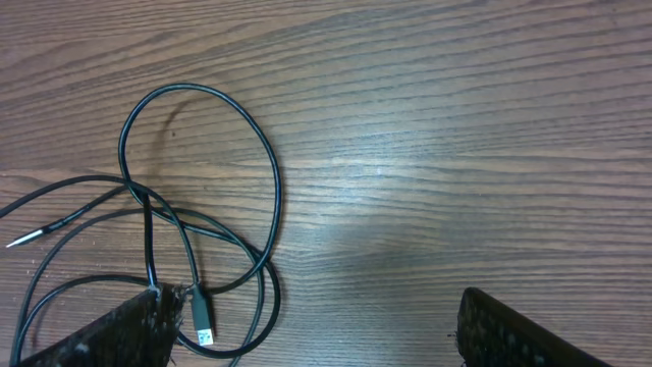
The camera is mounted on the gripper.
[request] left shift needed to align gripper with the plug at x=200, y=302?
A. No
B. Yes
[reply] B.
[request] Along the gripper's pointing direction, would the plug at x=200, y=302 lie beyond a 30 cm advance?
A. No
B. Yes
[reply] A.
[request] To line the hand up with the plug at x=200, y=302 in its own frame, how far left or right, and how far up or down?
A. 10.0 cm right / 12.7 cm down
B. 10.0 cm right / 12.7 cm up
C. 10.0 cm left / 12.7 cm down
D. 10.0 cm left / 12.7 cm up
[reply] C.
